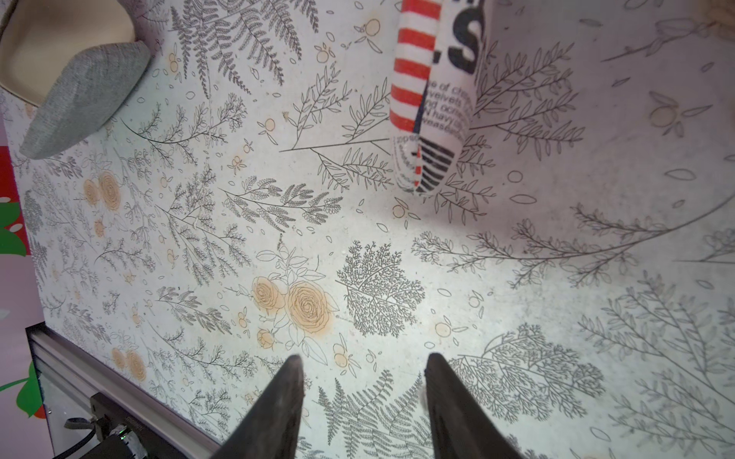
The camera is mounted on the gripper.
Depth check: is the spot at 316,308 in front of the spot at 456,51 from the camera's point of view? No.
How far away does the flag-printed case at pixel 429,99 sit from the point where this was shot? About 0.092 m.
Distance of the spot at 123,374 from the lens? About 0.314 m.
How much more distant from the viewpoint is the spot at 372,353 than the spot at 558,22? About 0.057 m.
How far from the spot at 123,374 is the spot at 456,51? About 0.455 m.
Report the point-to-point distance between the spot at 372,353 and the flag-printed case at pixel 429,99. About 0.150 m.
